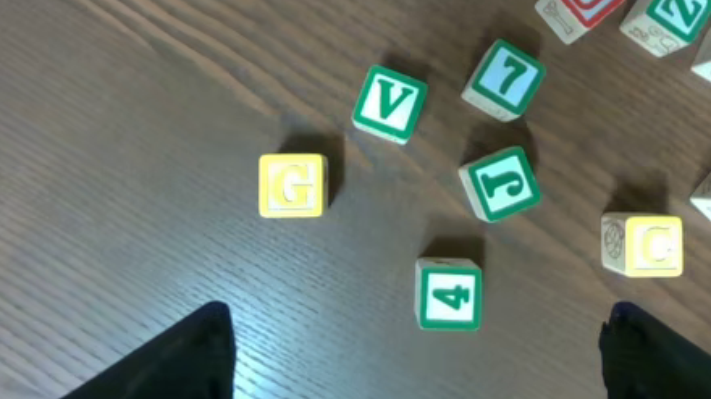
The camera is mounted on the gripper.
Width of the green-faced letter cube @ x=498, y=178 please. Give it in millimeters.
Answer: 34
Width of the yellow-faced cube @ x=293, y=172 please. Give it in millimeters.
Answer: 32
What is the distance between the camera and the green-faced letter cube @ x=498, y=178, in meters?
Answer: 0.260
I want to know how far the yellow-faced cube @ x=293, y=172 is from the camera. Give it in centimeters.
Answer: 25.3
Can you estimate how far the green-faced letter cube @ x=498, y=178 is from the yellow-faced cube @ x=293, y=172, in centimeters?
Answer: 10.0
